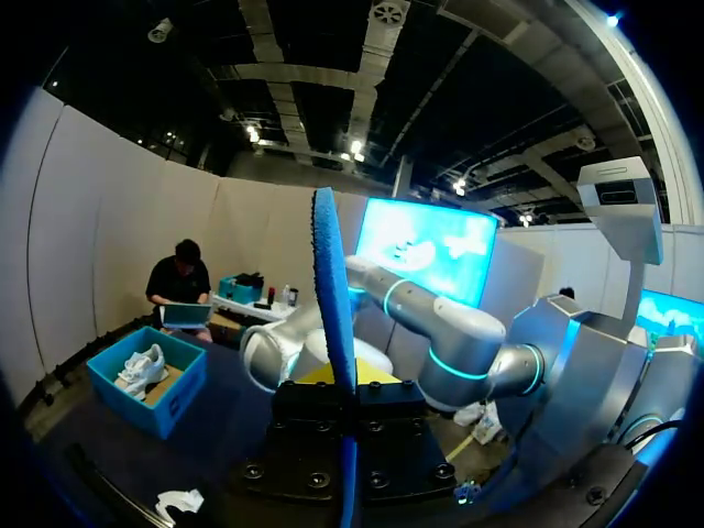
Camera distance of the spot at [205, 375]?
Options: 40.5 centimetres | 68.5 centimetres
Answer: 68.5 centimetres
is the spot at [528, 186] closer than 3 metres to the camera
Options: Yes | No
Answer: No
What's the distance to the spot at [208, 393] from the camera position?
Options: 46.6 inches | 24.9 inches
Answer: 24.9 inches
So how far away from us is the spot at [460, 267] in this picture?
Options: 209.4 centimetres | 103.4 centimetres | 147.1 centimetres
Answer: 147.1 centimetres
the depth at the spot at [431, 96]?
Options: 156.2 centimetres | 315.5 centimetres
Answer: 315.5 centimetres
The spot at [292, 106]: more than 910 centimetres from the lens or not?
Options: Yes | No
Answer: No
